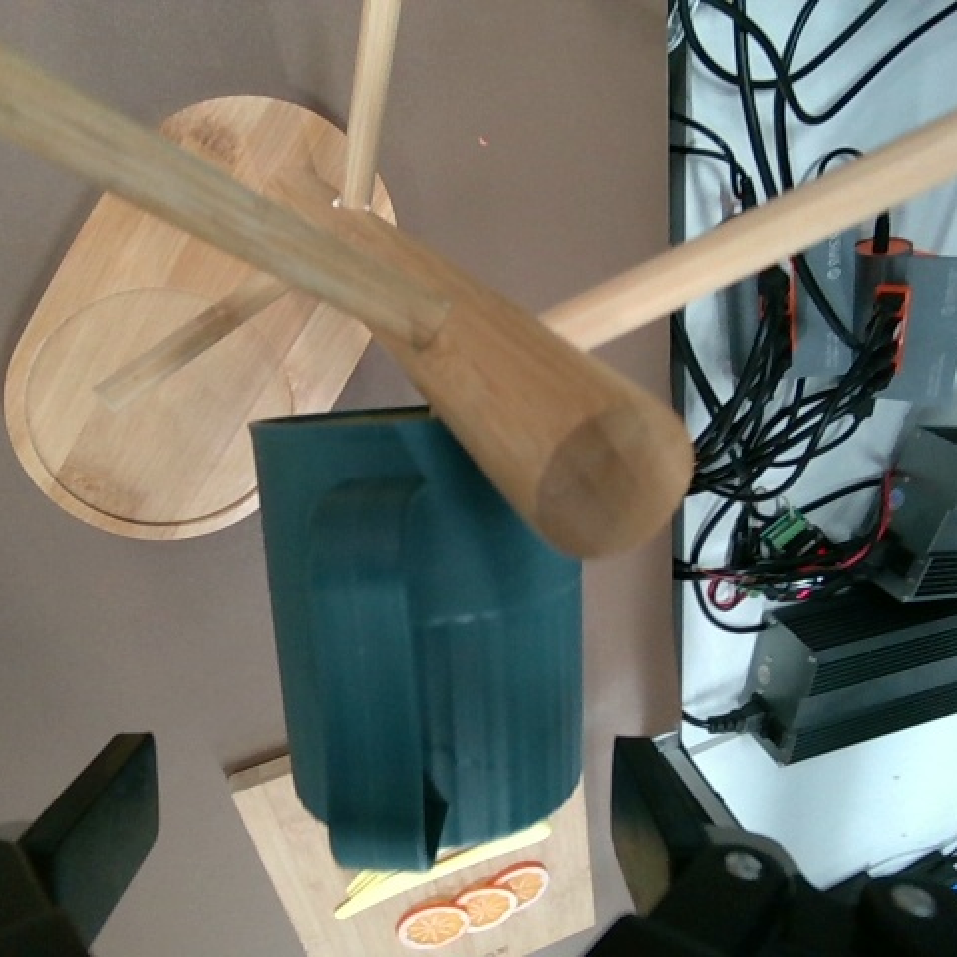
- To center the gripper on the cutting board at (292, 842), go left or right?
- Left.
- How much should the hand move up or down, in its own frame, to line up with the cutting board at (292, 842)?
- Move the gripper 8.2 inches down.
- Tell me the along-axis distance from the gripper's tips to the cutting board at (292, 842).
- Roughly 13.4 inches.
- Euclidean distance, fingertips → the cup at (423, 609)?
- I'd put it at 1.7 inches.
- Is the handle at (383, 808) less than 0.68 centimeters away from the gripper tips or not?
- nope
